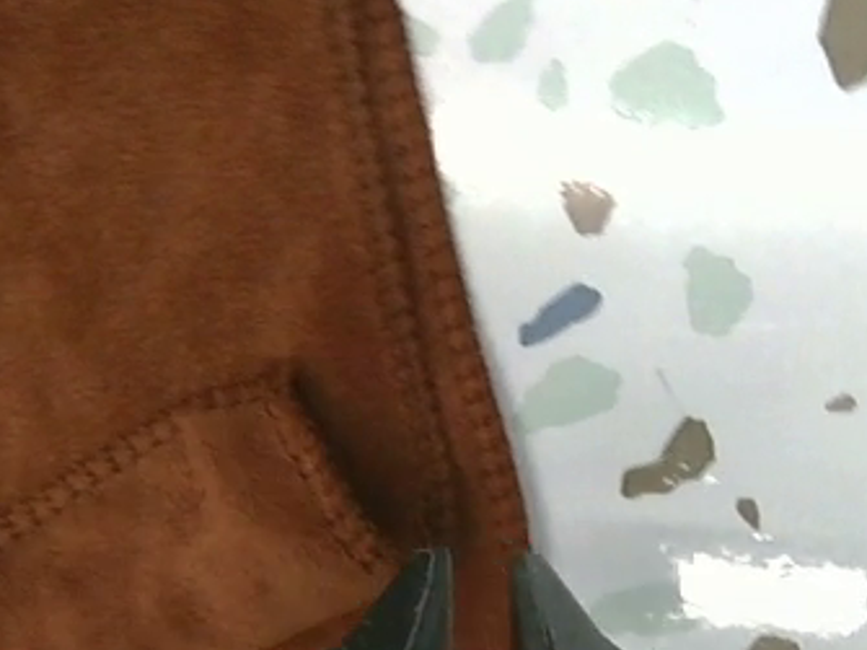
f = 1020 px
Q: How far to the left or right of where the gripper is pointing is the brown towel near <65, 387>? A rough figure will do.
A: Left: 8 centimetres.
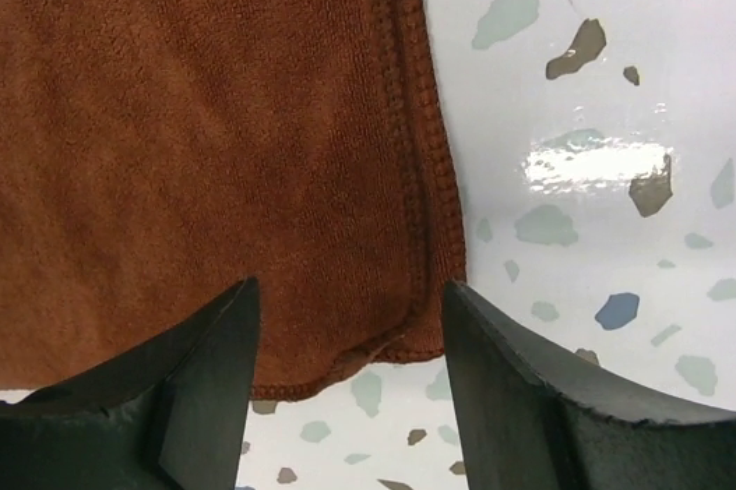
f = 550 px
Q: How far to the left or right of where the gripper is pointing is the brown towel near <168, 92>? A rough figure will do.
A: Left: 6 centimetres.
